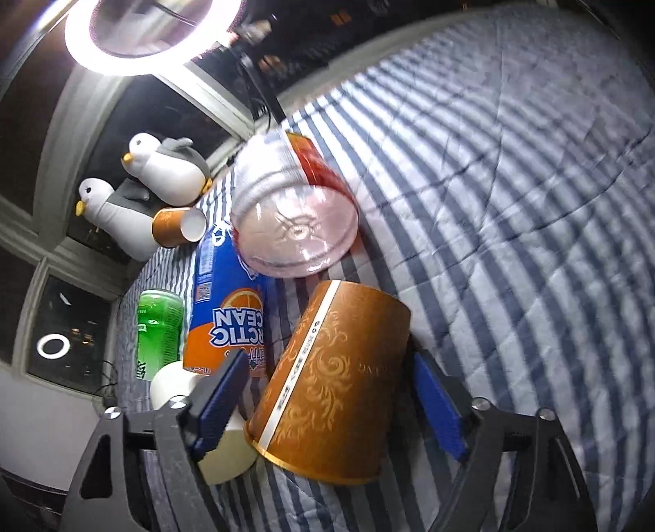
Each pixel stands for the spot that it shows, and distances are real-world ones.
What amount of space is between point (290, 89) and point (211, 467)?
58.1 centimetres

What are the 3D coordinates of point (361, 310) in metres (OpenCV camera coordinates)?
(0.014, 0.011, 0.106)

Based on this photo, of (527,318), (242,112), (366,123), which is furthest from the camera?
(242,112)

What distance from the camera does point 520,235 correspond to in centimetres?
11.6

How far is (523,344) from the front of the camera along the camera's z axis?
3.94 inches

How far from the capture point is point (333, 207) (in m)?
0.147

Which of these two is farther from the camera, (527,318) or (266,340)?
(266,340)

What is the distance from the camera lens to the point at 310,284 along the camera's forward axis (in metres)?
0.196

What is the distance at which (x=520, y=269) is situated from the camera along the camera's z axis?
0.367 ft

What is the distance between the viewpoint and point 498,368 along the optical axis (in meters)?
0.104

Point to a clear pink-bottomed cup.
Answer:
(295, 213)

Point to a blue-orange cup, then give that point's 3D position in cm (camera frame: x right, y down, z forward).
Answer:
[225, 315], at (-7.1, 2.2, 16.4)

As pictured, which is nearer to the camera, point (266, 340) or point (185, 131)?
point (266, 340)

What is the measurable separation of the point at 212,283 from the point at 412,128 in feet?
0.710

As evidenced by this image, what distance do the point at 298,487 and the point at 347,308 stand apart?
142 mm

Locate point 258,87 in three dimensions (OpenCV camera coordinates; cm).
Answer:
(-10.8, -30.3, 29.2)

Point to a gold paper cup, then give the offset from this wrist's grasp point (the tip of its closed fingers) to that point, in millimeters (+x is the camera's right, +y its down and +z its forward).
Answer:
[332,385], offset (0, 3, -36)

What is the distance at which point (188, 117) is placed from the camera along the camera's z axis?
0.385m

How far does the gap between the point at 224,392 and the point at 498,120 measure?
0.856 ft

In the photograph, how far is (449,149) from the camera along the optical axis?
162 mm

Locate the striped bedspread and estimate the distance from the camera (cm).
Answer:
(512,205), 12.3 cm
